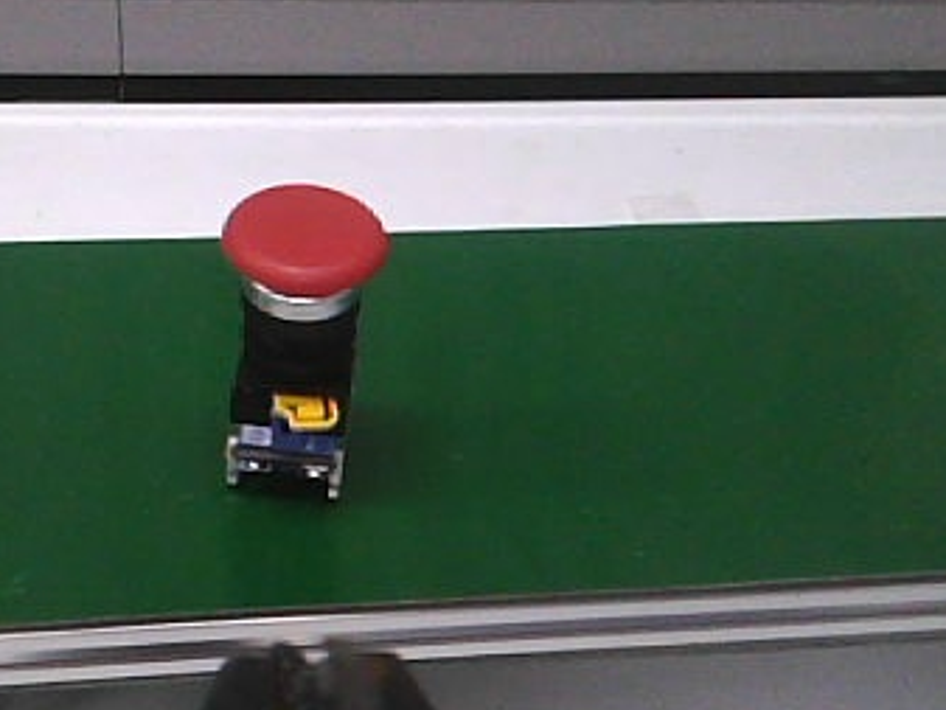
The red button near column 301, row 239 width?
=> 3.8 cm
